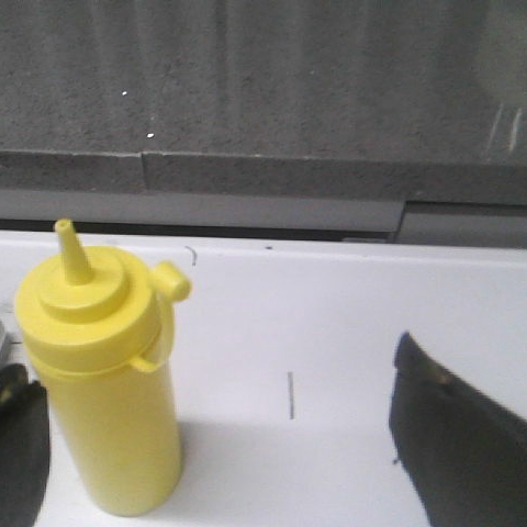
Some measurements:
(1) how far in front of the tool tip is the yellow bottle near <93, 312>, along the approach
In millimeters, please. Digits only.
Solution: 95
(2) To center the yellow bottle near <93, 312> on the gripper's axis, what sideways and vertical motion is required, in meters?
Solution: left by 0.048; down by 0.028
